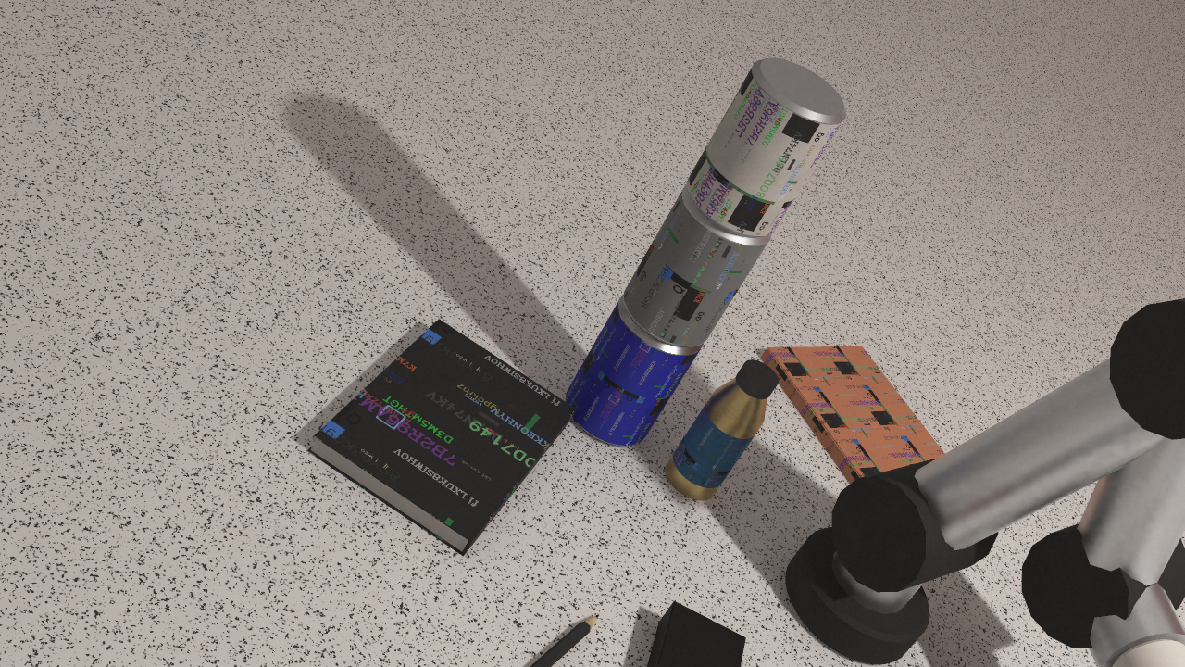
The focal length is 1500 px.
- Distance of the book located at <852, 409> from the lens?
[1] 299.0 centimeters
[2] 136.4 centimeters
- [2]
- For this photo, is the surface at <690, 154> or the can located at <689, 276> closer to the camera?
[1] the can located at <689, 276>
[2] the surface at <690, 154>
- [1]
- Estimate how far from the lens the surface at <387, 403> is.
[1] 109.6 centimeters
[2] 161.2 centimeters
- [1]
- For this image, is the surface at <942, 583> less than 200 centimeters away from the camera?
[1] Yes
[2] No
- [1]
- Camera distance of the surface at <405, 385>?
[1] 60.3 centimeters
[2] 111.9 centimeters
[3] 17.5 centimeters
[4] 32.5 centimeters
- [2]
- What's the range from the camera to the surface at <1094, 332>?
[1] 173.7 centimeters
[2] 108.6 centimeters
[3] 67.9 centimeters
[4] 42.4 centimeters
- [1]
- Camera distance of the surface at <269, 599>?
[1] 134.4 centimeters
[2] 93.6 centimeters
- [2]
